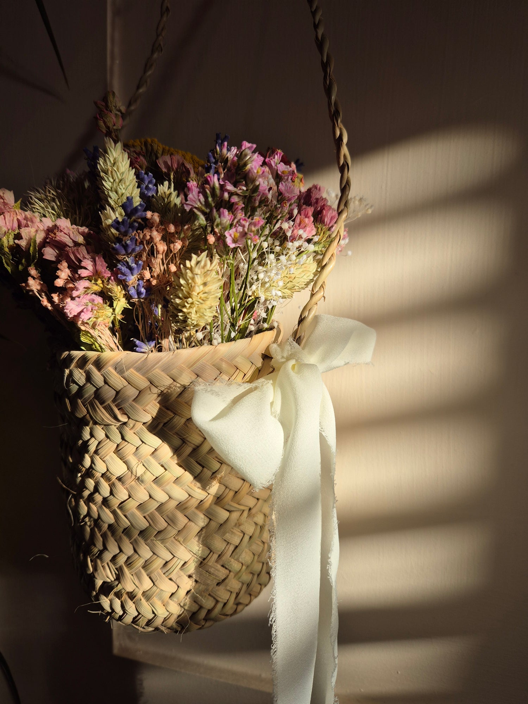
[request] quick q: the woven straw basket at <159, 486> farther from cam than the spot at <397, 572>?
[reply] Nope.
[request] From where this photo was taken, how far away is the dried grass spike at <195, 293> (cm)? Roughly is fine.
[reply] 27 centimeters.
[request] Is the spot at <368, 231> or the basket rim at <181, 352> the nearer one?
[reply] The basket rim at <181, 352>.
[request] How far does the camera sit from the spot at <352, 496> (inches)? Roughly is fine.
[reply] 17 inches.
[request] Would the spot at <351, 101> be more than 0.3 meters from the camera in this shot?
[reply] Yep.
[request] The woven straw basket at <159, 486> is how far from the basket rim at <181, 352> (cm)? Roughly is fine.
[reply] 7 centimeters.
